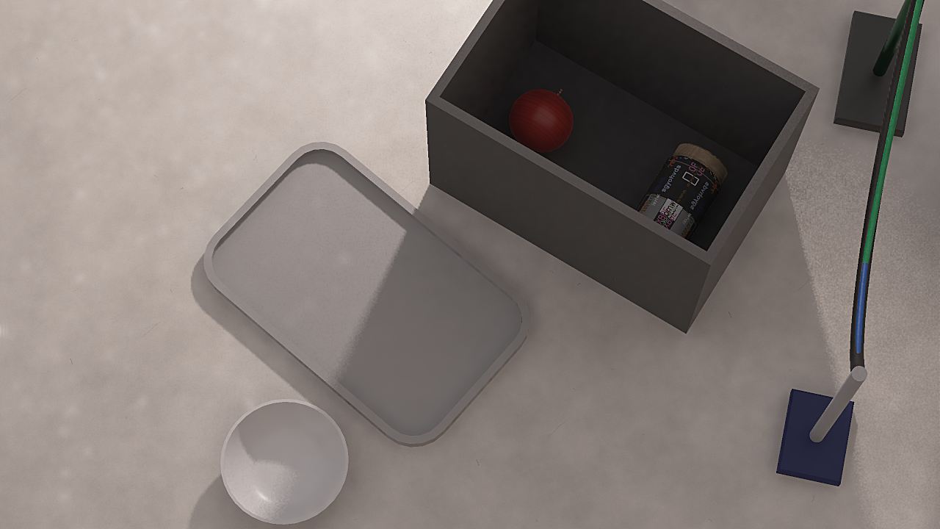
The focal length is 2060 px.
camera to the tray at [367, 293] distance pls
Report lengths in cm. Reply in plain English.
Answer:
205 centimetres from the camera.
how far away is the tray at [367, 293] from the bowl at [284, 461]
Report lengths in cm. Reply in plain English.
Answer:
They're about 19 centimetres apart.
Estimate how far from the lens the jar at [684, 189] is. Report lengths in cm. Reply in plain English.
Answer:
About 202 centimetres.
